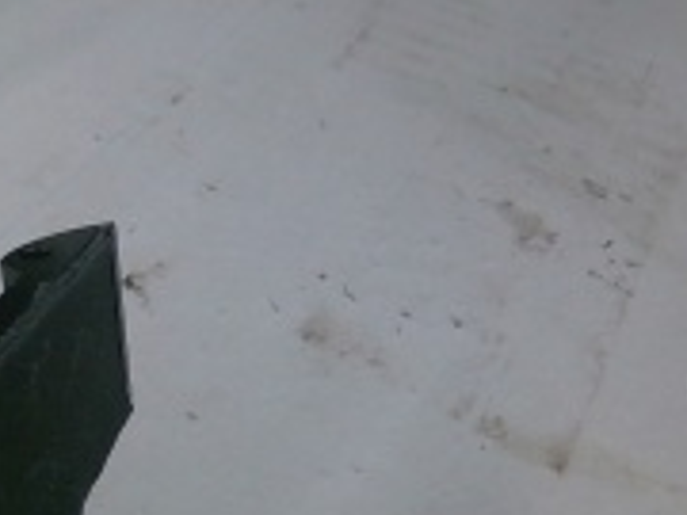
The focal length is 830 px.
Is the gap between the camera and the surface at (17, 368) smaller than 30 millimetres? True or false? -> false
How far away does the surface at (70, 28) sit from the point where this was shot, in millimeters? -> approx. 291 millimetres
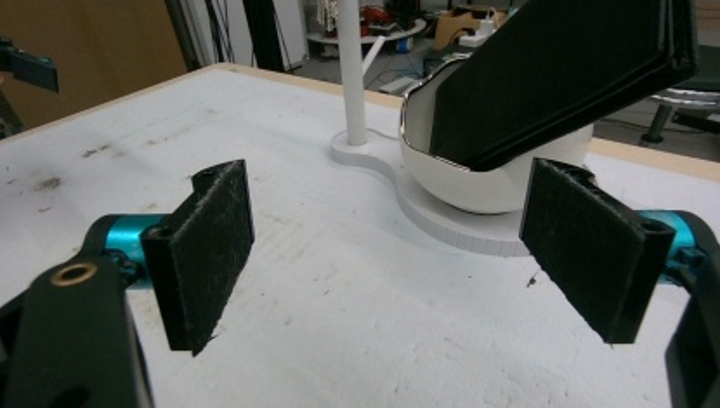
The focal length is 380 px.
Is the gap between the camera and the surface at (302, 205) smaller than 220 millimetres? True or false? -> false
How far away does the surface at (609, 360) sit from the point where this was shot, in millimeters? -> approx. 207 millimetres
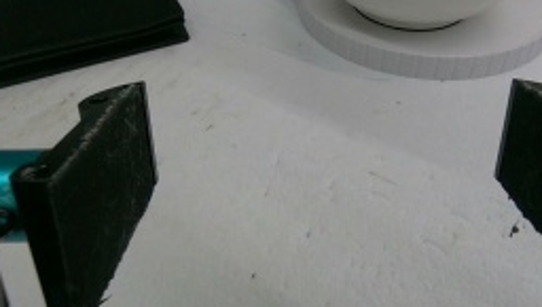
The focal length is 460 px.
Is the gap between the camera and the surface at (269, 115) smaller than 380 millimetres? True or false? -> true
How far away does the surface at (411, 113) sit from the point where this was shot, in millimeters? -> approx. 234 millimetres
